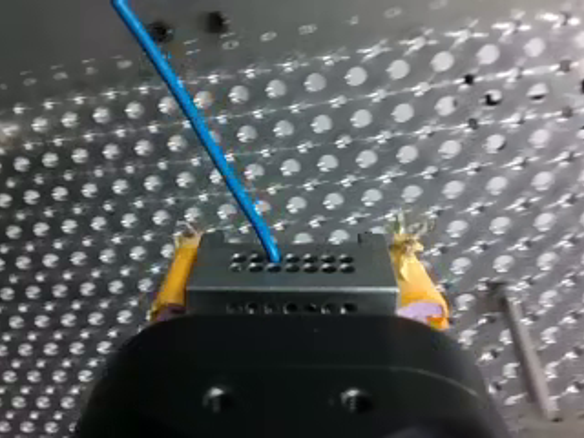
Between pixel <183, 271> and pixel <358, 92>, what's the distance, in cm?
17.0 centimeters.
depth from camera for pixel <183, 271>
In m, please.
0.124 meters.
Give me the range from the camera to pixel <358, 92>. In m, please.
0.266 meters.
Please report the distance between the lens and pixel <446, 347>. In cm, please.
8.4 centimeters.
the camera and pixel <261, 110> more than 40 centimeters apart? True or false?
False.
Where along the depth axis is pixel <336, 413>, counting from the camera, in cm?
7.1 centimeters.
